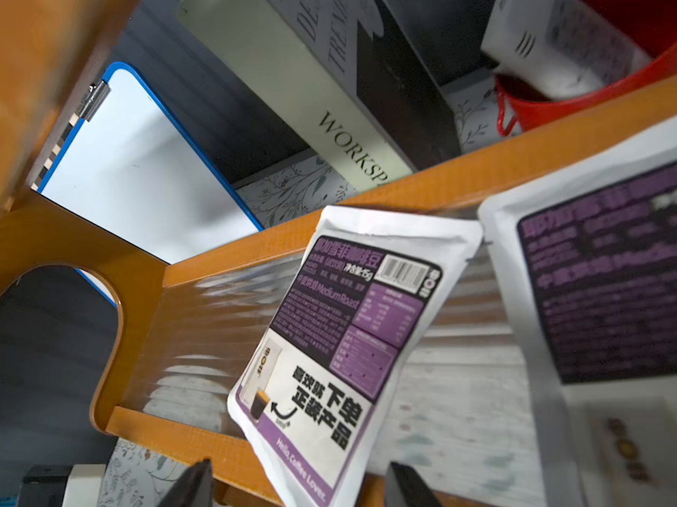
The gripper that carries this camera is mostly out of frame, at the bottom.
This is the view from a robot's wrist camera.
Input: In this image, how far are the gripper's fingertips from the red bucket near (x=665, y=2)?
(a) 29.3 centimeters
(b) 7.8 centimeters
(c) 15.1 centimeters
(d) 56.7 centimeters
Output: (a)
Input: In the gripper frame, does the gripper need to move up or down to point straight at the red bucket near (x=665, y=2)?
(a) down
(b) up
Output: (b)
